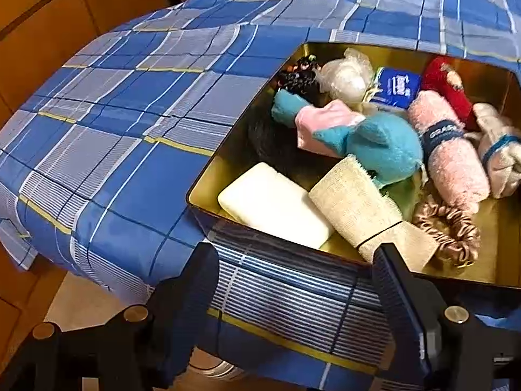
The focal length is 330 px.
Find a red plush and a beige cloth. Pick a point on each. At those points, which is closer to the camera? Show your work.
Red plush: pixel (451, 86), depth: about 32.4 cm
Beige cloth: pixel (356, 205), depth: about 24.4 cm
Depths: 24.4 < 32.4
Closer to the camera: beige cloth
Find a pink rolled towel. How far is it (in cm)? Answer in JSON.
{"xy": [451, 156], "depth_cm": 25.3}
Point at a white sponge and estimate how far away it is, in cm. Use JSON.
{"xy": [273, 205], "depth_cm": 27.6}
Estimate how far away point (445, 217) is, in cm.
25.6
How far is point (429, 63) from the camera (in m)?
0.366
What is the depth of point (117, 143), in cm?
40.2
